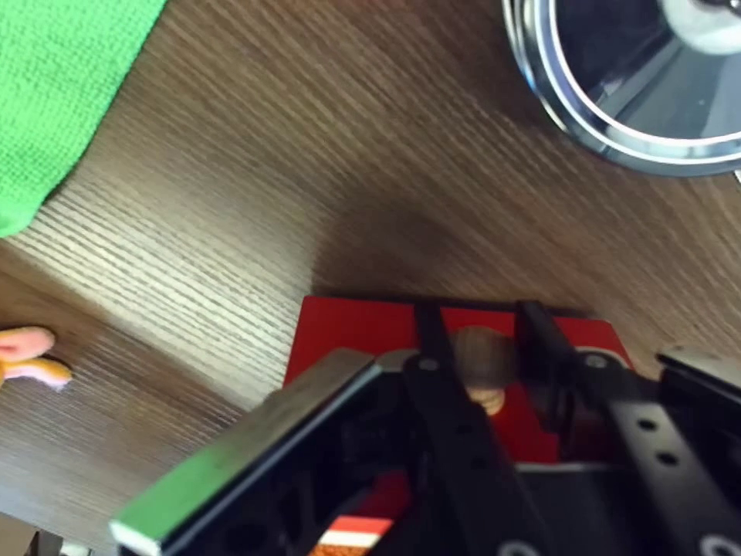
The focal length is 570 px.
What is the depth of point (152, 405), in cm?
26.0
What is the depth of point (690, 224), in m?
0.20
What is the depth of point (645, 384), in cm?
12.1
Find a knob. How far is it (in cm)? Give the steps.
Position in the image: (485, 358)
Edge pixels: (480, 327), (493, 414)
Span in pixels = √((493 - 480)² + (414 - 327)²) = 88 px
Real span ≈ 2.5 cm
Depth = focal length · real span / span in pixels = 570 · 2.5 / 88 = 16.2 cm
